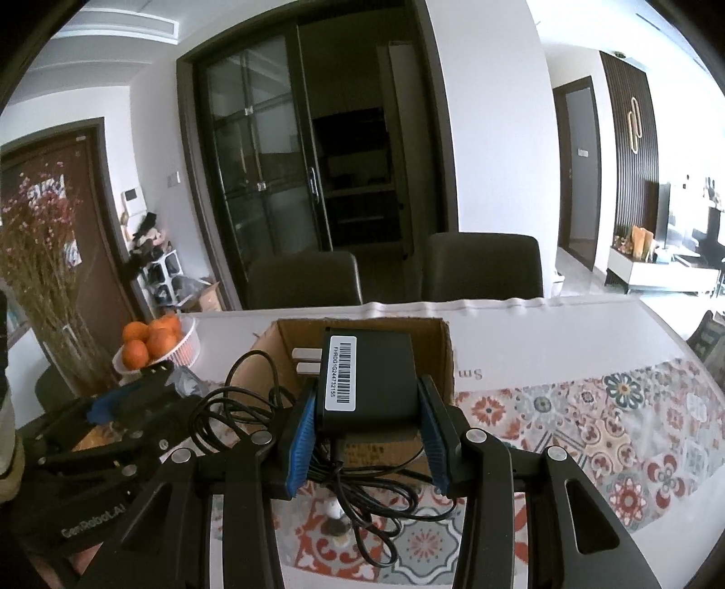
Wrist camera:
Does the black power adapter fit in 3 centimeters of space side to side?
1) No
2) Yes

1

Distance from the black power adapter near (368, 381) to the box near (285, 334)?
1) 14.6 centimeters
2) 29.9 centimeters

2

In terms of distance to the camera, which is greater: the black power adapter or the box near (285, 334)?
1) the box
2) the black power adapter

1

